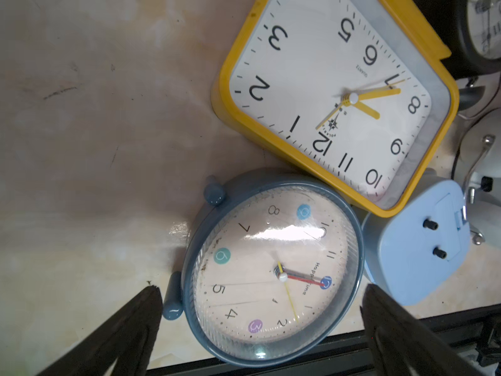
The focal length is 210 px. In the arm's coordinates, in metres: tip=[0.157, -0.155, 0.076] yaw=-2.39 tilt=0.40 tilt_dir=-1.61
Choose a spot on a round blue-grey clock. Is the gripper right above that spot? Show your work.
Round blue-grey clock: at (263, 290)
Spot straight below the gripper: (241, 257)
Error right in the picture: about 0.014 m
Error up in the picture: about -0.026 m
Picture right, in the arm's axes = (cos(yaw), sin(yaw)) = (cos(-2.39), sin(-2.39)) = (-0.731, -0.683)
Picture up, in the arm's axes = (-sin(yaw), cos(yaw)) = (0.683, -0.731)
Move = error right * picture right + error up * picture up = 0.014 * (-0.731, -0.683) + (-0.026) * (0.683, -0.731) = (-0.028, 0.009) m
Goal = tip + move = (0.157, -0.155) + (-0.028, 0.009) = (0.129, -0.146) m
Distance to move = sqrt((-0.028)^2 + 0.009^2) = 0.029 m
Lined up (within 0.02 m)? 0.029 >= 0.02, so no
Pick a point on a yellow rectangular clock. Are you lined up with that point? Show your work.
Yellow rectangular clock: at (334, 86)
Spot straight below the gripper: (241, 257)
Error right in the picture: about 0.058 m
Error up in the picture: about 0.095 m
Picture right, in the arm's axes = (cos(yaw), sin(yaw)) = (cos(-2.39), sin(-2.39)) = (-0.731, -0.683)
Picture up, in the arm's axes = (-sin(yaw), cos(yaw)) = (0.683, -0.731)
Move = error right * picture right + error up * picture up = 0.058 * (-0.731, -0.683) + 0.095 * (0.683, -0.731) = (0.022, -0.109) m
Goal = tip + move = (0.157, -0.155) + (0.022, -0.109) = (0.179, -0.264) m
Distance to move = sqrt(0.022^2 + (-0.109)^2) = 0.111 m
Lined up (within 0.02 m)? 0.111 >= 0.02, so no
